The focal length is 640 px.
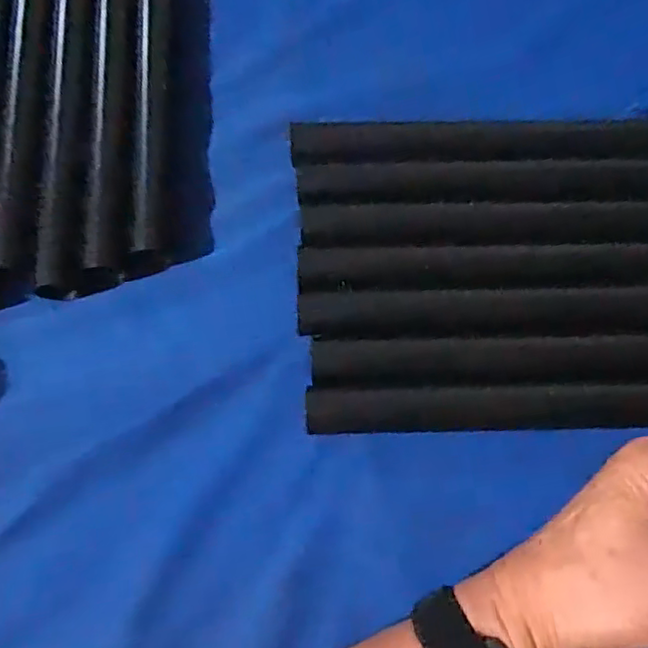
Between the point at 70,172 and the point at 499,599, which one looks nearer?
the point at 499,599

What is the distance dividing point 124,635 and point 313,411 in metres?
0.137

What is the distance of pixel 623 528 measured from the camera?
0.741ft

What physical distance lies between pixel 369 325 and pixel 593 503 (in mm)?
142

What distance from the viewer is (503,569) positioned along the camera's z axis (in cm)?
25.6

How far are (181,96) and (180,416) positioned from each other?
190 millimetres

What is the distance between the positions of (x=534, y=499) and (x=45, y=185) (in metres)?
0.312

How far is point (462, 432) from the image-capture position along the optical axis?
33.1cm

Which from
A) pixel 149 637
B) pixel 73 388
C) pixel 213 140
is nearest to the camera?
pixel 149 637

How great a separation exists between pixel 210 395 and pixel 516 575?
0.567 ft

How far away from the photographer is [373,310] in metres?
0.336

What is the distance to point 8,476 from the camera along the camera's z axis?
0.338m

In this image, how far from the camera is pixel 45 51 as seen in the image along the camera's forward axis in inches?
15.62

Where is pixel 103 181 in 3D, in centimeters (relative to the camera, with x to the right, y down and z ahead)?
(-12.0, -7.9, 36.2)

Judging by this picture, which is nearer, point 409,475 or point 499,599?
point 499,599

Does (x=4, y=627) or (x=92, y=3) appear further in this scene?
(x=92, y=3)

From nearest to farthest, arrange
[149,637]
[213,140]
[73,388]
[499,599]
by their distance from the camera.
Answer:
[499,599] < [149,637] < [73,388] < [213,140]

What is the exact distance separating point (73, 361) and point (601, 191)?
0.995ft

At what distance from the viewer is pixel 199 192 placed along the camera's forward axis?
0.374m

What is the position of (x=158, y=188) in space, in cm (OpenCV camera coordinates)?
(-9.1, -7.6, 36.5)

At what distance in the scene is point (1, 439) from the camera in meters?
0.343

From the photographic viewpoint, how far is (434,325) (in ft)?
1.103

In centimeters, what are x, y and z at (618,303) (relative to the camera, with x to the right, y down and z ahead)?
(15.6, -1.1, 32.5)
